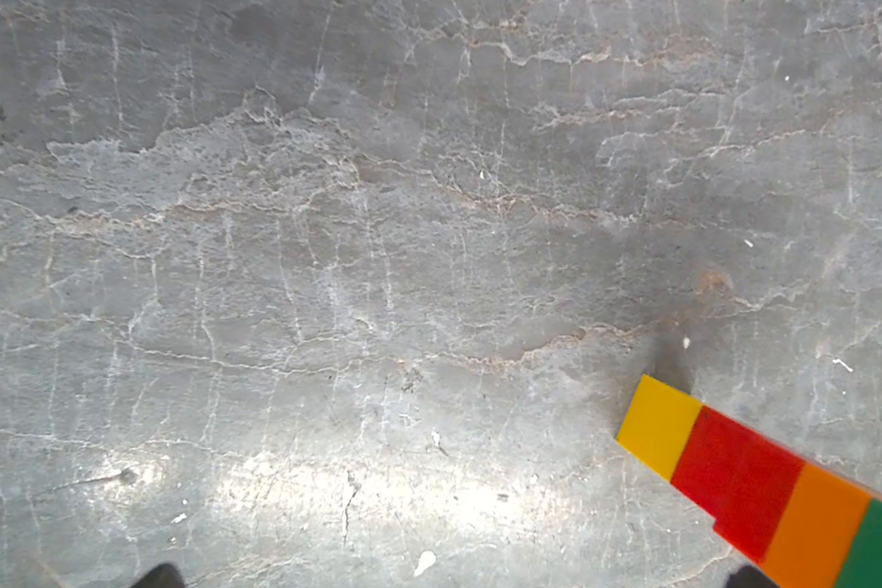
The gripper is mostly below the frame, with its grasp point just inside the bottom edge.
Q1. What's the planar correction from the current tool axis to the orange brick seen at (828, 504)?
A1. right by 9.9 cm and down by 3.0 cm

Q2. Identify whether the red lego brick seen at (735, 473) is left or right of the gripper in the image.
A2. right

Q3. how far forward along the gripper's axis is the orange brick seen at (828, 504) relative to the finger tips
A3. around 4.3 cm

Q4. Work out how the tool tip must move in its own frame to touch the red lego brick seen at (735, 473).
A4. right by 9.1 cm, down by 4.9 cm and forward by 7.2 cm

